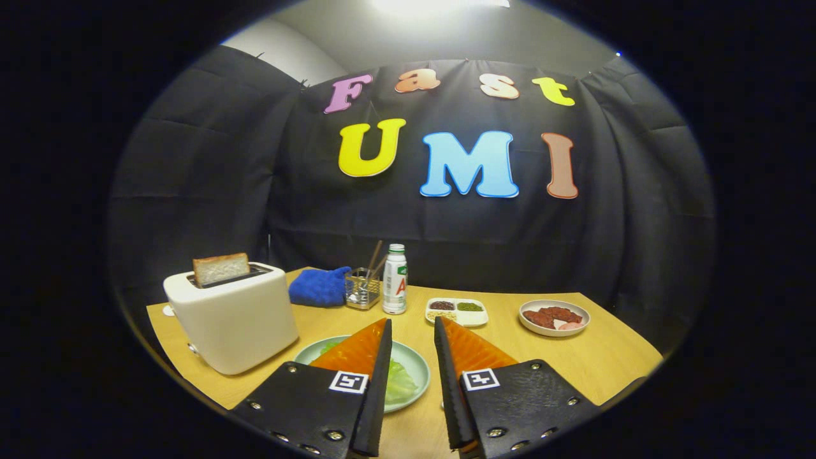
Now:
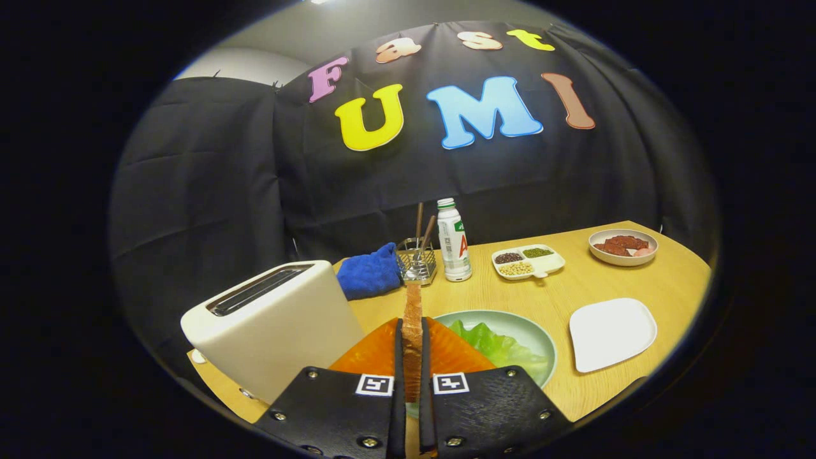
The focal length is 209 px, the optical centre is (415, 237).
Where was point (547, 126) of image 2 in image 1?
[524, 191]
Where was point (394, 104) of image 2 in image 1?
[392, 139]
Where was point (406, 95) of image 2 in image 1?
[406, 132]
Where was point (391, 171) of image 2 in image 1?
[369, 202]
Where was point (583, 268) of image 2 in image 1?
[503, 329]
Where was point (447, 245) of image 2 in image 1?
[388, 282]
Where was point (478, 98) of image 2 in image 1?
[468, 151]
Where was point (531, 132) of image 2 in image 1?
[505, 195]
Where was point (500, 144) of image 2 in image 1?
[472, 201]
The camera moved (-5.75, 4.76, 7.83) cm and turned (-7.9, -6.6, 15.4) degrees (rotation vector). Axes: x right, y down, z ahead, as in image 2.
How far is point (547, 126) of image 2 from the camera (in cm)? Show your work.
Same point in image 1: (524, 191)
Lens distortion: too large to triangulate
Depth by eye ≈ 51.6 cm
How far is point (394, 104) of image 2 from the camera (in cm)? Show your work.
Same point in image 1: (392, 139)
Lens distortion: too large to triangulate
Depth by eye ≈ 65.7 cm
